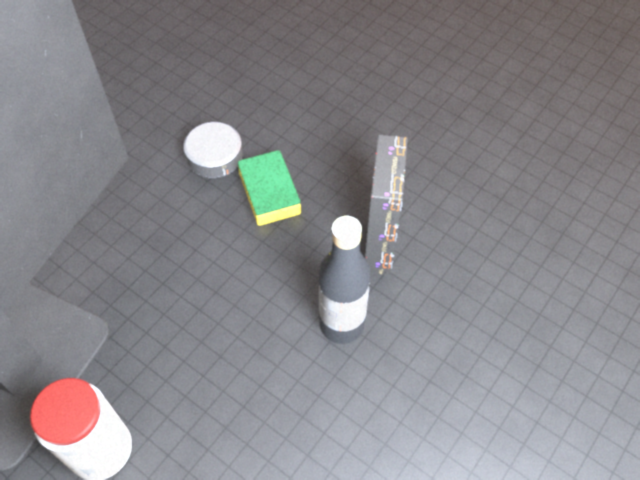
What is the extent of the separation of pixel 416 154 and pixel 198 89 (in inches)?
14.66

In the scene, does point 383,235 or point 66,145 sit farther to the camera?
point 383,235

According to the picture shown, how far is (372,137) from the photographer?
3.707 feet

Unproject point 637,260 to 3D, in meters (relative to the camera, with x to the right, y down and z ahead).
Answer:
(0.443, 0.029, 1.011)

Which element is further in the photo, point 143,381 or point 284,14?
point 284,14

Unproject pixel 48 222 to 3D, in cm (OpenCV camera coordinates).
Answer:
(-32.5, -2.1, 86.9)

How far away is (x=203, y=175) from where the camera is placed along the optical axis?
108.4 centimetres

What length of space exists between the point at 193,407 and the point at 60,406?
0.622 ft

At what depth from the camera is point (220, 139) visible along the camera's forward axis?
42.66 inches

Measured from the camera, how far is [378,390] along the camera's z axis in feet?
2.99

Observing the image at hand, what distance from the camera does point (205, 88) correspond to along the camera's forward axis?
1.19m

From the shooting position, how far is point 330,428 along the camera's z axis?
2.908 ft

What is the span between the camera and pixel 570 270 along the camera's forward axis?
1.00 m

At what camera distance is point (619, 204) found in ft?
3.48

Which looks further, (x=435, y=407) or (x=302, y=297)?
(x=302, y=297)

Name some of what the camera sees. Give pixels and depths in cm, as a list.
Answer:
- box [385, 202]: 85.6 cm
- jar [80, 428]: 74.0 cm

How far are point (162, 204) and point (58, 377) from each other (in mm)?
289

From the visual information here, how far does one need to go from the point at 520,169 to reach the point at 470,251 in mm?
171
